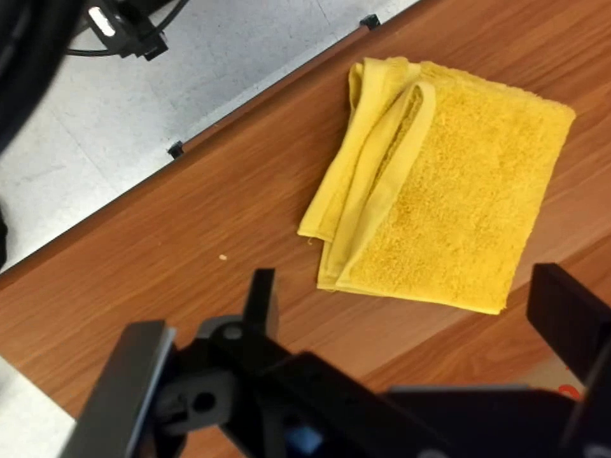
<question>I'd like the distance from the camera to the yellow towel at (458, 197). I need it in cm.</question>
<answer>Around 36.8 cm.</answer>
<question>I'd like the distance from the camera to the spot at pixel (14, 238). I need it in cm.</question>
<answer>Around 115.3 cm.</answer>
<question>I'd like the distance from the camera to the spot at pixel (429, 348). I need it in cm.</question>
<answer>Around 44.6 cm.</answer>
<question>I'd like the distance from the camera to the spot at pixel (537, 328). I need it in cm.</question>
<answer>Around 15.4 cm.</answer>
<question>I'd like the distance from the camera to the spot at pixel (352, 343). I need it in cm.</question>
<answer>Around 43.2 cm.</answer>
